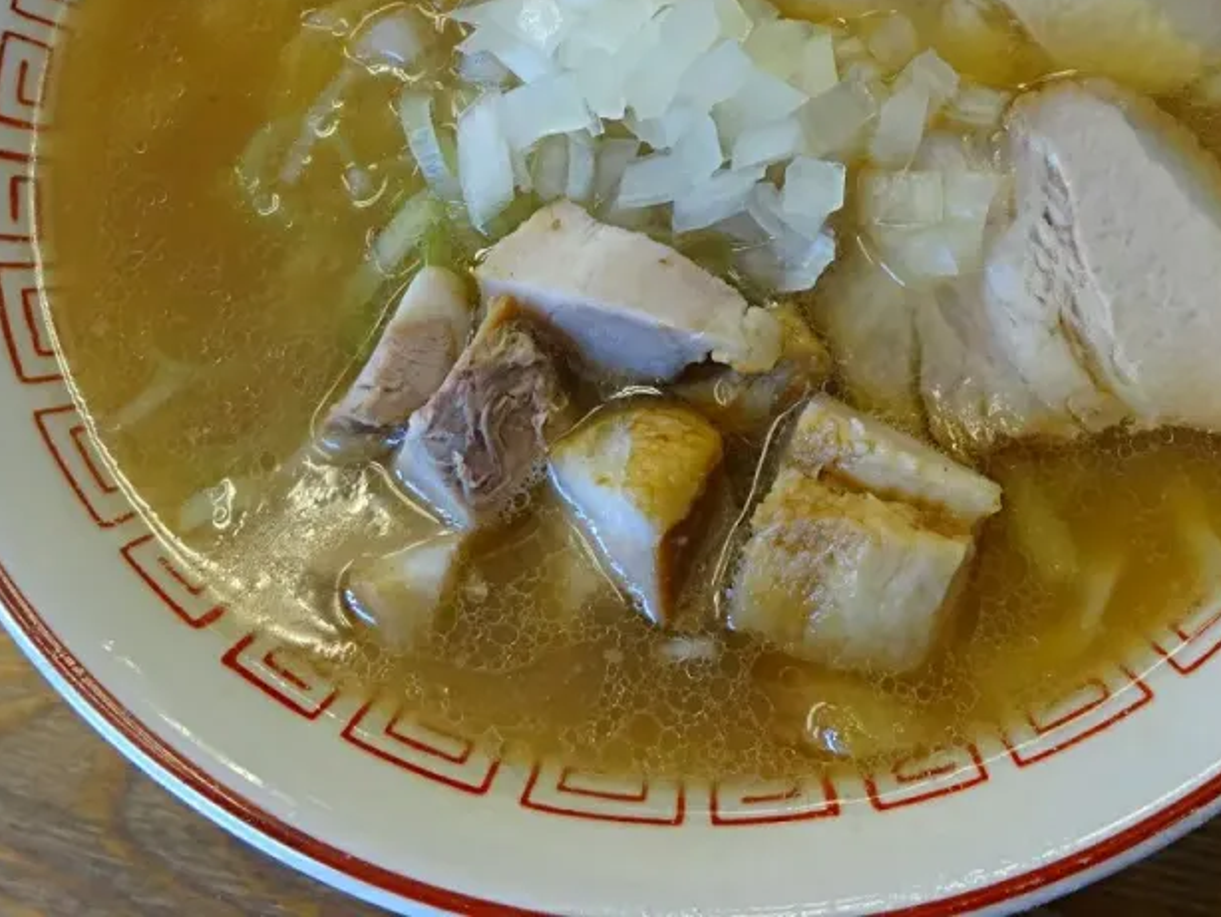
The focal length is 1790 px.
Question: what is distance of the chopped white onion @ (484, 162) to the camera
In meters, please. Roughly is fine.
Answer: 0.23m

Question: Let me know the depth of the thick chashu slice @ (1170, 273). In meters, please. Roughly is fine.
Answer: 0.22m

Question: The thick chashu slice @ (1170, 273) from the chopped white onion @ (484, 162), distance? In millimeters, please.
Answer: 87mm

